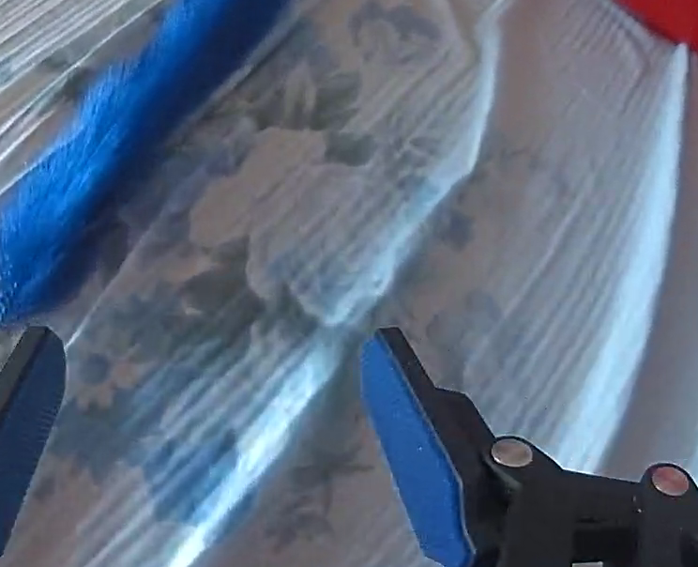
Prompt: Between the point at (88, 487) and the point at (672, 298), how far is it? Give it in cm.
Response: 32.0cm

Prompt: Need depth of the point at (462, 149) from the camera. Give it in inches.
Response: 13.1in

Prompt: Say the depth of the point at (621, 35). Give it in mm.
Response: 408mm

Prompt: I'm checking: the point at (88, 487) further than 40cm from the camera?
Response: no

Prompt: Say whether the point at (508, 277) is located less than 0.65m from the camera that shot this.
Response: yes

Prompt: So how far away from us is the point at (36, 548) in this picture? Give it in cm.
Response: 21.0cm

